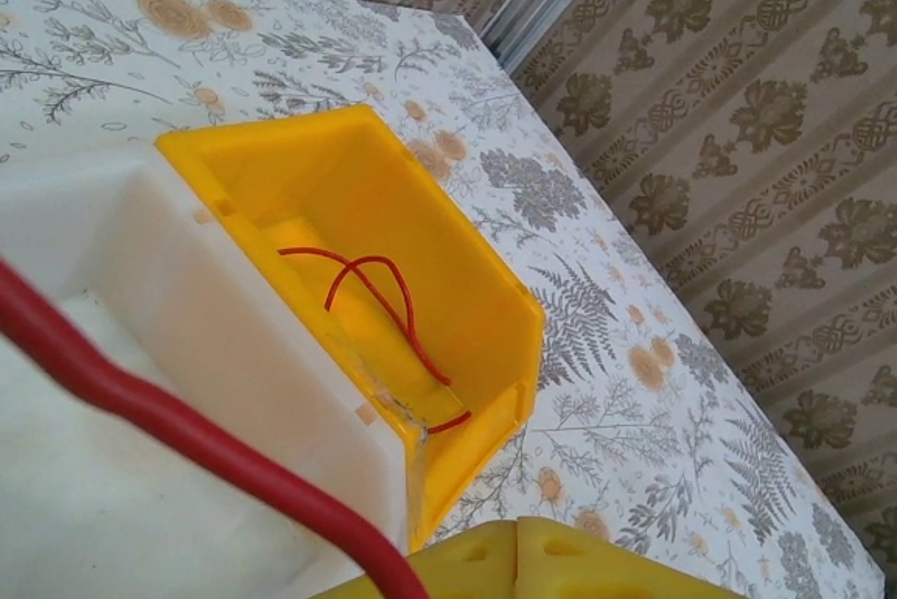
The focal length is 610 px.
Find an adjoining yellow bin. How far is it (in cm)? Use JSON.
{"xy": [327, 181], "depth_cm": 31.3}
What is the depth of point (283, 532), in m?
0.244
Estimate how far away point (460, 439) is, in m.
0.276
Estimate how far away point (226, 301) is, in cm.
20.9
